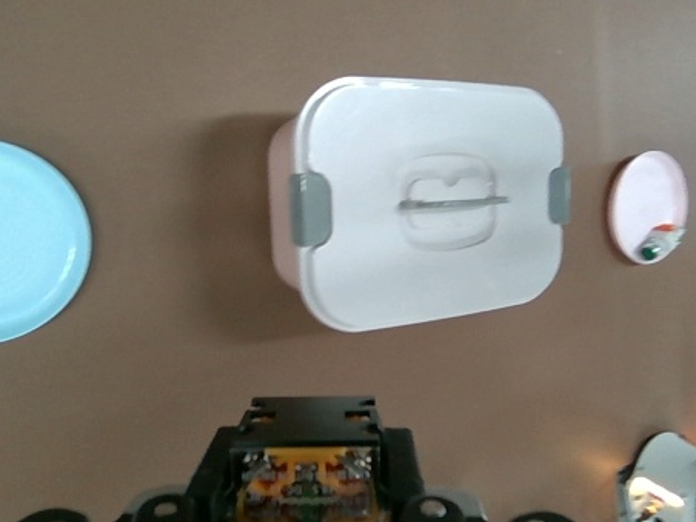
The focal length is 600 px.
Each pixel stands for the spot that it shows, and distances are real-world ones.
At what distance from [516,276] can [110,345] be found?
17.25 inches

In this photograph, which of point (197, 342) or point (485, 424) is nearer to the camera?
point (197, 342)

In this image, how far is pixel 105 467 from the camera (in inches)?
24.40

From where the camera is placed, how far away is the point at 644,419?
41.17 inches

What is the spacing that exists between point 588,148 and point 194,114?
604mm

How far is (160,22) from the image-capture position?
0.60 m

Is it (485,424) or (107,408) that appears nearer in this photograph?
(107,408)

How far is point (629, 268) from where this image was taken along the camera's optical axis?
0.98 metres

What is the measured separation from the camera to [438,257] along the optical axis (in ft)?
1.99

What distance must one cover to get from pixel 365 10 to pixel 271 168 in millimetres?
232

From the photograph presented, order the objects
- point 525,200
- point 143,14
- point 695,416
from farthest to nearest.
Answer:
point 695,416 > point 525,200 > point 143,14

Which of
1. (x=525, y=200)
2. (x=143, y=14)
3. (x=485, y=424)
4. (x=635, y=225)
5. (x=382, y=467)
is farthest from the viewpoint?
(x=635, y=225)

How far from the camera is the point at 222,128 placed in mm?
641

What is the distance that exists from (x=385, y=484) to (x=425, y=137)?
479 millimetres

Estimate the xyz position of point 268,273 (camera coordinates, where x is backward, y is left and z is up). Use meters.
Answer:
(-0.683, 0.090, -0.014)

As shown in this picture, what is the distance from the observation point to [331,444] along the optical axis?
5.29 inches

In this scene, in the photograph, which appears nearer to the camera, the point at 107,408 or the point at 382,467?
the point at 382,467

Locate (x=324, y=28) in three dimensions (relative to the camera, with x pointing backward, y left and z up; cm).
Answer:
(-68.4, 2.8, 26.8)

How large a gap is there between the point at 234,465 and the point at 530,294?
582mm

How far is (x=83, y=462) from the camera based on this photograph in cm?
60.9

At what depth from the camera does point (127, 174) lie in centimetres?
60.1

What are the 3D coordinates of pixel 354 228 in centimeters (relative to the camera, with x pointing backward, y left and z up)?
(-55.4, -0.6, 3.0)

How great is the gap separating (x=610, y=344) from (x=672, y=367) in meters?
0.18
